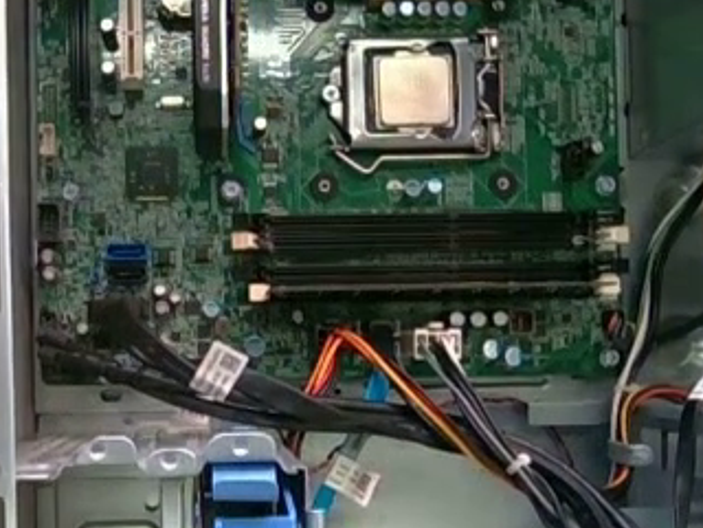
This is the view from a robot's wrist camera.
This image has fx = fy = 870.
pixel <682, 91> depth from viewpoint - 37 cm
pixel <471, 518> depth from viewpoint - 38 cm
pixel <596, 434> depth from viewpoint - 39 cm
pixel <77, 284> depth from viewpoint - 35 cm
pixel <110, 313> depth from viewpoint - 31 cm
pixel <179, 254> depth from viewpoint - 35 cm
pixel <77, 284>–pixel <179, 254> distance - 4 cm
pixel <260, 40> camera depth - 37 cm
